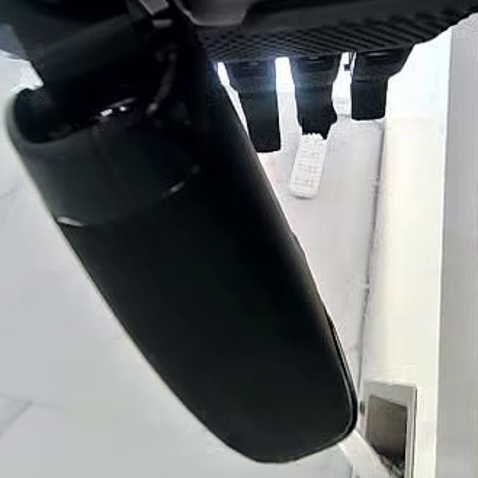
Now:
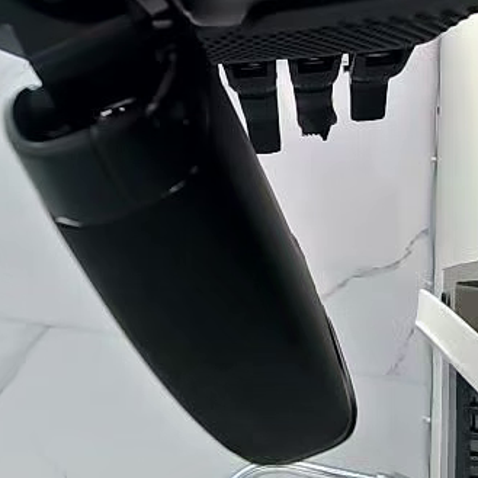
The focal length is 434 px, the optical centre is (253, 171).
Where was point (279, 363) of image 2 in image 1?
on the gripper
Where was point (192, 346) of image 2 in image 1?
on the gripper
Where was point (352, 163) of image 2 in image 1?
hidden
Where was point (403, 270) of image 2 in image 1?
hidden
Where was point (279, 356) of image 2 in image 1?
on the gripper
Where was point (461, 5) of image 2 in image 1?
on the gripper
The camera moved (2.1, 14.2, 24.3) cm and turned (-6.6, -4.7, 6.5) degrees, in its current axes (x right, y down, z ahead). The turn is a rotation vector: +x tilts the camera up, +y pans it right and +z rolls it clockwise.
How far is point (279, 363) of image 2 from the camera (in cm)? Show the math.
In image 1: it moves with the camera, so can't triangulate
Depth by eye ≈ 6.8 cm
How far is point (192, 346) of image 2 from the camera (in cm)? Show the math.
In image 1: it moves with the camera, so can't triangulate
Depth by eye ≈ 6.5 cm
